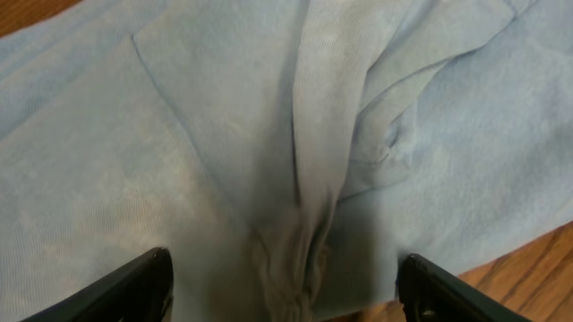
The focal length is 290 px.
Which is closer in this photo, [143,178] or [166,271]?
[166,271]

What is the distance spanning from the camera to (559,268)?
0.110m

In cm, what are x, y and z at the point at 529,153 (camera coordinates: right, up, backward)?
(9.5, 0.3, -11.3)

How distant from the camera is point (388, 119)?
0.109 metres

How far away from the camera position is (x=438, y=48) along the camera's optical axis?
0.107m

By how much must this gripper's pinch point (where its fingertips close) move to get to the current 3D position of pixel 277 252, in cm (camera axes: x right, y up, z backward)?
(-0.3, 0.0, -1.3)

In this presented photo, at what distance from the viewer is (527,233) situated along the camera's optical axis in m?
0.111

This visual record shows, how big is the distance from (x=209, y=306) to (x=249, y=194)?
0.044m

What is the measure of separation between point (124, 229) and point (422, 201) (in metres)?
0.119

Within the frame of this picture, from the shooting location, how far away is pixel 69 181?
12.2 cm

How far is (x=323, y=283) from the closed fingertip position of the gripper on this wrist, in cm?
2.2

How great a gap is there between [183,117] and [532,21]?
0.487 ft

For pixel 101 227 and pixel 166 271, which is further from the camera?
pixel 101 227

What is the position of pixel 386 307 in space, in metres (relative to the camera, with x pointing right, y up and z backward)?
(0.038, -0.055, -0.110)

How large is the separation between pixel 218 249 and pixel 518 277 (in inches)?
4.55

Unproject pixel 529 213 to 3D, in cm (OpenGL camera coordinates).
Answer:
(9.3, -2.0, -11.0)

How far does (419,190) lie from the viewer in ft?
0.366

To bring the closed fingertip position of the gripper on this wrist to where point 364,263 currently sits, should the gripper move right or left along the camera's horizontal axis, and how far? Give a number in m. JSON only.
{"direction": "right", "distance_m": 0.030}

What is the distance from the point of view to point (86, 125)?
125 mm

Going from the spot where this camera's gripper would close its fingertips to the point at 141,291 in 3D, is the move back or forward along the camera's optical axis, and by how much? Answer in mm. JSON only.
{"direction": "back", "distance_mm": 18}

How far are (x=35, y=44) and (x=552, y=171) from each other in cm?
22.6

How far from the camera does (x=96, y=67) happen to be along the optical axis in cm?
12.9

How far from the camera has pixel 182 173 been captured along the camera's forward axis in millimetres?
120

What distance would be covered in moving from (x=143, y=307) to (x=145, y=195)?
0.051 meters
